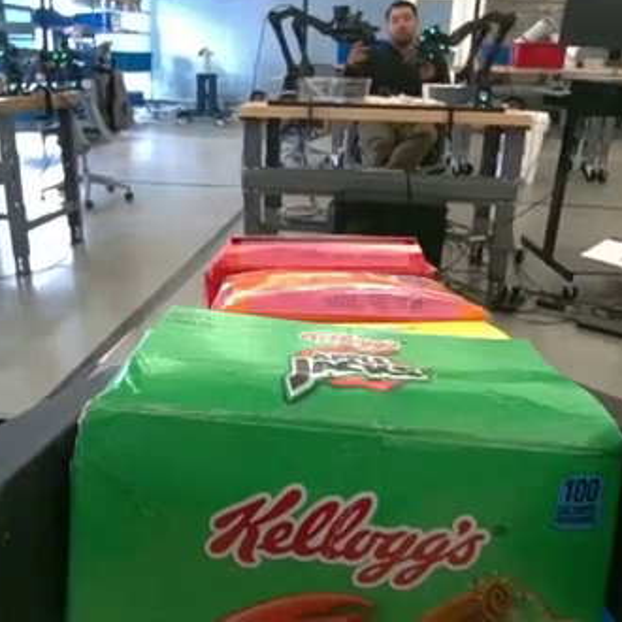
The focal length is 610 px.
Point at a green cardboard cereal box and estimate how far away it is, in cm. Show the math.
Location: (353, 474)
Endpoints: (74, 464), (621, 464)
Size in pixels = 621 - 74 = 547 px
True size ≈ 7.0 cm
Depth = focal length × true size / size in pixels = 610 × 7.0 / 547 = 7.8 cm
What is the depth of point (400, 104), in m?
2.647
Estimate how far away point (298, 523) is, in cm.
7.6
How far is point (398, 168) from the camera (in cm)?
299.0
